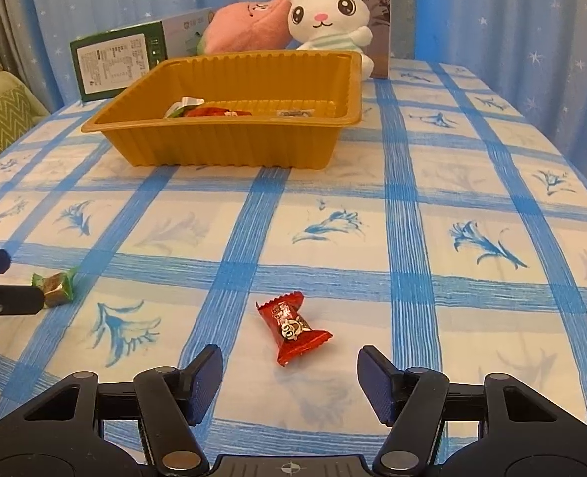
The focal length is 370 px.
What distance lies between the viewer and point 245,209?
304 millimetres

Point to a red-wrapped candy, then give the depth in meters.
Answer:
(291,327), 0.192 meters

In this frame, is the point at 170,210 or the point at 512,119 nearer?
the point at 170,210

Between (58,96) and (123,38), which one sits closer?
(123,38)

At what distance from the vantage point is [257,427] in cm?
16.5

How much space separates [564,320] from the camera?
19.7 centimetres

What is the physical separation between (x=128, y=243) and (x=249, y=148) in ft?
0.455

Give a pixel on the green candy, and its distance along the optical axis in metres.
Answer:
[57,288], 0.224 metres

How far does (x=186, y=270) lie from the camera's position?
9.95 inches

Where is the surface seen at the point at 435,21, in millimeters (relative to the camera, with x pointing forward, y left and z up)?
(672, -308, 480)

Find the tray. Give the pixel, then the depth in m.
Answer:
(231, 149), 0.339 m

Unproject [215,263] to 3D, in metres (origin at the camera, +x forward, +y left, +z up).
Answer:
(0.257, 0.055, -0.017)

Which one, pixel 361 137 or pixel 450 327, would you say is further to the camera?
pixel 361 137

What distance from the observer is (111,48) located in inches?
21.12

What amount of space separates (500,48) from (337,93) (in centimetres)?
47.9

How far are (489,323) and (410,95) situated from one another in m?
0.405

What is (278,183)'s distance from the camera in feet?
1.090

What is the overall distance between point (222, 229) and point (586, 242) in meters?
0.314

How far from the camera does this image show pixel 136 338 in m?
0.208

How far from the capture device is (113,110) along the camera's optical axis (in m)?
0.361
